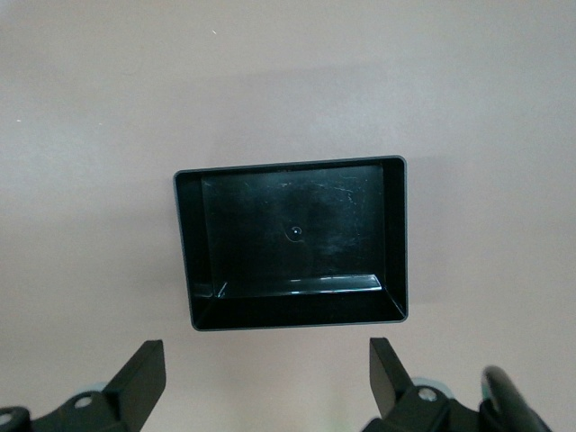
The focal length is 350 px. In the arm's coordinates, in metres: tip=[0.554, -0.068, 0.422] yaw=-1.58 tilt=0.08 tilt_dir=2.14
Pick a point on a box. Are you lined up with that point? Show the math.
Box: at (296, 311)
Going straight down, the gripper lands at: (299, 212)
Offset right in the picture ≈ -0.005 m
Offset up in the picture ≈ -0.153 m
Picture right, in the arm's axes = (cos(yaw), sin(yaw)) = (cos(-1.58), sin(-1.58)) = (-0.009, -1.000)
Picture up, in the arm's axes = (-sin(yaw), cos(yaw)) = (1.000, -0.009)
Move = offset right * picture right + offset up * picture up = -0.005 * (-0.009, -1.000) + (-0.153) * (1.000, -0.009) = (-0.153, 0.006) m
New position = tip + move = (0.554, -0.068) + (-0.153, 0.006) = (0.401, -0.062) m
Length of the move = sqrt((-0.153)^2 + 0.006^2) = 0.153 m
Lined up (within 0.02 m)? 0.153 >= 0.02, so no
